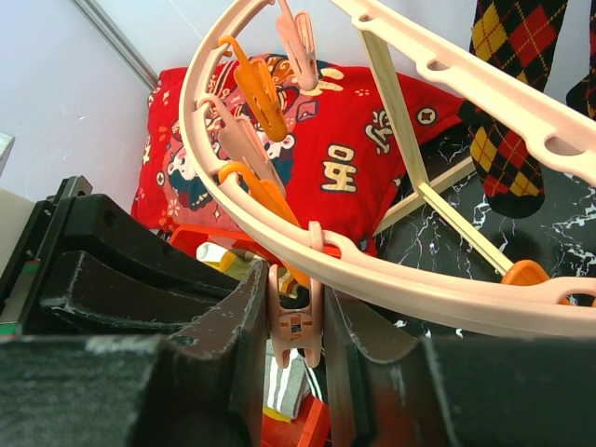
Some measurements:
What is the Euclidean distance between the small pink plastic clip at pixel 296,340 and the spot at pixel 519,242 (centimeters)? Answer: 47.9 centimeters
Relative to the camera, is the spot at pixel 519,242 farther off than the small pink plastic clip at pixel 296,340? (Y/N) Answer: Y
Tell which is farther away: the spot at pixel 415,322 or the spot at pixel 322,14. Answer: the spot at pixel 322,14
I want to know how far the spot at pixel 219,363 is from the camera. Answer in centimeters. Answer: 5.1 centimeters
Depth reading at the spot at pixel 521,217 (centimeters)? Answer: 47.3 centimeters
